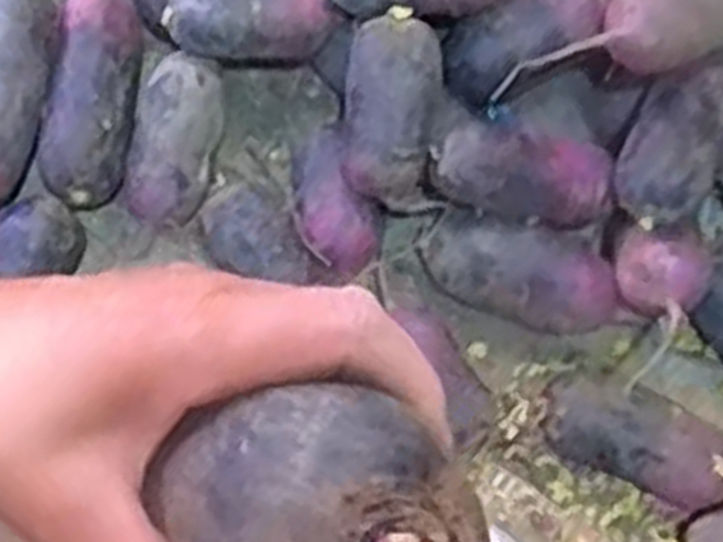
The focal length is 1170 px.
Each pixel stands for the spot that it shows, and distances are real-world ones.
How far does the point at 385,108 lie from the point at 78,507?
52.3 cm

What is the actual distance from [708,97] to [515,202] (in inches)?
5.36

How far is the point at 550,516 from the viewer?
2.677 feet

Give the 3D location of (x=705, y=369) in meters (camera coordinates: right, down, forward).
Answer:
(0.234, 0.066, 0.858)

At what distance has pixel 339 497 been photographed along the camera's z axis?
235mm

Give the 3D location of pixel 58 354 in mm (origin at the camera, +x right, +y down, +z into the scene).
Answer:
(-69, 19, 263)

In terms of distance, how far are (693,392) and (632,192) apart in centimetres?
18.4

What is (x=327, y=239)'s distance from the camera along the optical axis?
78.9cm

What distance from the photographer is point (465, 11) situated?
30.10 inches

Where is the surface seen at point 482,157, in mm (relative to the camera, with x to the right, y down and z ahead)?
(75, -74, 760)

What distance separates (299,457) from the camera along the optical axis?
239 millimetres

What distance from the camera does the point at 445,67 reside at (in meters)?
0.781

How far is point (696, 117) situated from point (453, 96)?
152 mm

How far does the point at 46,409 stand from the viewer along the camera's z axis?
0.260m

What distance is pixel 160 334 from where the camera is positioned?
0.259 meters

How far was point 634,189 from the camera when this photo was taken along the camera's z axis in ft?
2.459

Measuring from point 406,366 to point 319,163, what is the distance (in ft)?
1.744
